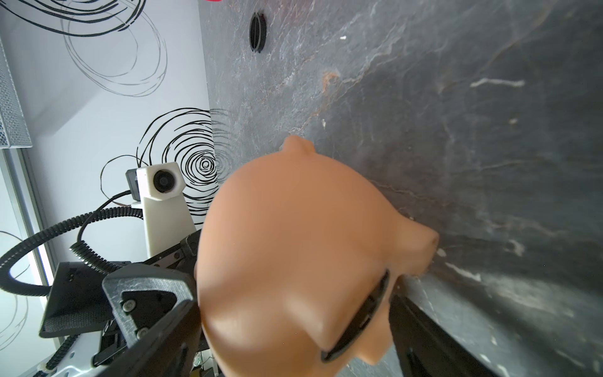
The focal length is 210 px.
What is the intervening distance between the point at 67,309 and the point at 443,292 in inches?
11.67

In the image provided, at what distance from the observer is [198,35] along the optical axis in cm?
56.6

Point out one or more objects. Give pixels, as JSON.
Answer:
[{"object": "round black belly plug", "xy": [358, 314]}]

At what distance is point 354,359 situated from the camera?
0.555 ft

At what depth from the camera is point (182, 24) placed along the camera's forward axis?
0.55 m

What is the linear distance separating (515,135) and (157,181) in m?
0.24

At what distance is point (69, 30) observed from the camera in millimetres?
455

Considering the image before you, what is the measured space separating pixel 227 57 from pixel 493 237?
16.02 inches

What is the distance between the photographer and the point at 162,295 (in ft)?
0.53

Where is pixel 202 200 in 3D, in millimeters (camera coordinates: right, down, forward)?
(-280, 36, 641)

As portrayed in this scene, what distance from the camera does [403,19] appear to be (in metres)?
0.10

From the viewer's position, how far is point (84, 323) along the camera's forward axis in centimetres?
19.9

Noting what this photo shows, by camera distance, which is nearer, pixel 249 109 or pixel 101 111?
pixel 249 109

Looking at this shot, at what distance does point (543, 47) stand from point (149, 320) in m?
0.24

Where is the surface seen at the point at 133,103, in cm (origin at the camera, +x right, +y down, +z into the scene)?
(-40.4, -19.7, 52.6)

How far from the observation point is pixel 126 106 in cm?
52.0

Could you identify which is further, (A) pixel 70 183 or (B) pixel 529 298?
(A) pixel 70 183
